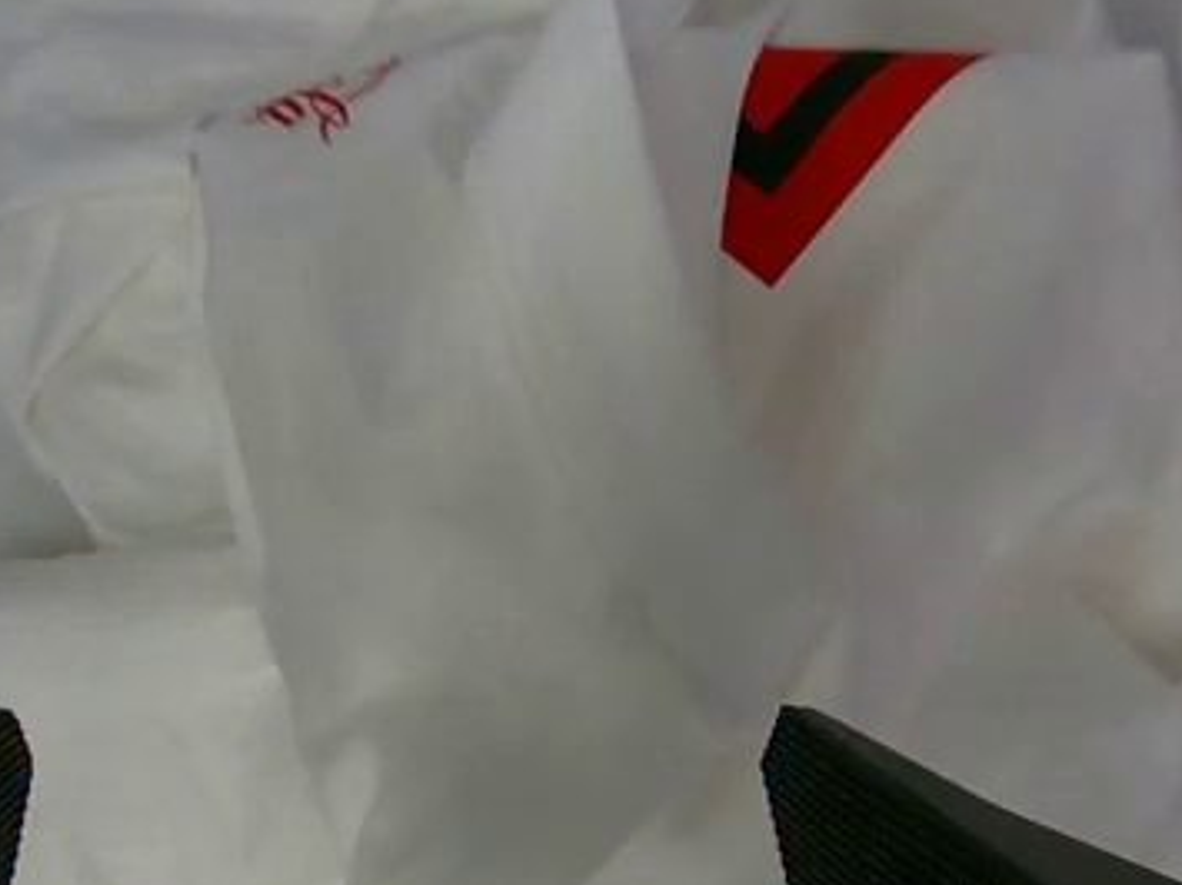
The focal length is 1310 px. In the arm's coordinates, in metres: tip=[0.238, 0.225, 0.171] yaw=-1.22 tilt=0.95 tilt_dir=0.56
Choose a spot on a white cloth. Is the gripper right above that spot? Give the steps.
White cloth: at (1000, 407)
Spot straight below the gripper: (468, 720)
Offset right in the picture: about 0.073 m
Offset up in the picture: about 0.043 m
Picture right, in the arm's axes = (cos(yaw), sin(yaw)) = (cos(-1.22), sin(-1.22)) = (0.344, -0.939)
Picture up, in the arm's axes = (-sin(yaw), cos(yaw)) = (0.939, 0.344)
Move = offset right * picture right + offset up * picture up = 0.073 * (0.344, -0.939) + 0.043 * (0.939, 0.344) = (0.065, -0.054) m
New position = tip + move = (0.238, 0.225) + (0.065, -0.054) = (0.303, 0.171) m
Distance to move = sqrt(0.065^2 + (-0.054)^2) = 0.085 m
Lined up (within 0.02 m)? 0.085 >= 0.02, so no
